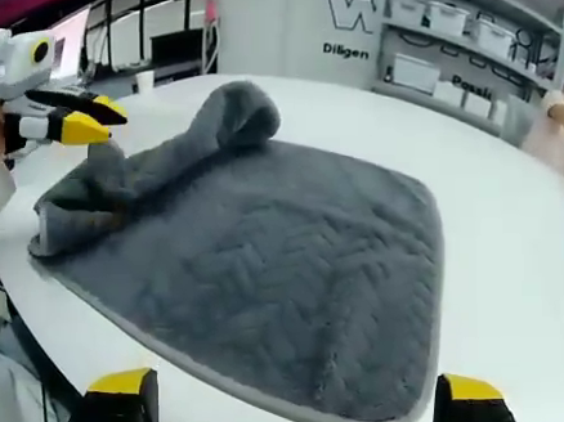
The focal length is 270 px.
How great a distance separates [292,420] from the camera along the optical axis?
11.2 cm

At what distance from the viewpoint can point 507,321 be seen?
0.530 ft

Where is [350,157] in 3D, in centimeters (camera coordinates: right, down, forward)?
(9.8, -7.9, 38.1)

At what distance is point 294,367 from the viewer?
0.442 feet

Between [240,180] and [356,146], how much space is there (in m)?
0.224

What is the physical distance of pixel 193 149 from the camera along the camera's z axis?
0.298 meters

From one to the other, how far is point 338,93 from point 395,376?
894mm

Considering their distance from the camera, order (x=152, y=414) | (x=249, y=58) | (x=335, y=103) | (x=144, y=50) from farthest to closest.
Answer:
(x=144, y=50) > (x=249, y=58) > (x=335, y=103) > (x=152, y=414)

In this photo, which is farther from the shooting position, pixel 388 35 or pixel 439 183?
pixel 388 35

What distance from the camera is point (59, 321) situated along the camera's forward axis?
14.4cm

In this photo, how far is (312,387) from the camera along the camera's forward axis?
4.87 inches

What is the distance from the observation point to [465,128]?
0.781 metres

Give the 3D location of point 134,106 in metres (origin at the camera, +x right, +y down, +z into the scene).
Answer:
(-0.439, -0.331, 0.692)

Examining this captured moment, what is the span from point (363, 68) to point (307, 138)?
2.466 m

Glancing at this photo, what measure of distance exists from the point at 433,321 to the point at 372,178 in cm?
20.8

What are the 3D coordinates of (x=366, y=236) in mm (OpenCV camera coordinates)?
(75, 21, 234)

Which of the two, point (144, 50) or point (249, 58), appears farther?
point (144, 50)

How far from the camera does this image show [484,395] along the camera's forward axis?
0.059 metres

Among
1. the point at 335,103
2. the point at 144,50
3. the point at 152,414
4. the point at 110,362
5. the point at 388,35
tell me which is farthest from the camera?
the point at 144,50

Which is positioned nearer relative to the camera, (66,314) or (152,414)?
(152,414)

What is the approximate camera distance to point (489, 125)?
67.74 inches

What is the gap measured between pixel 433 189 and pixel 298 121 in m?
0.295

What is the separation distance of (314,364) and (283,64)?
2976mm
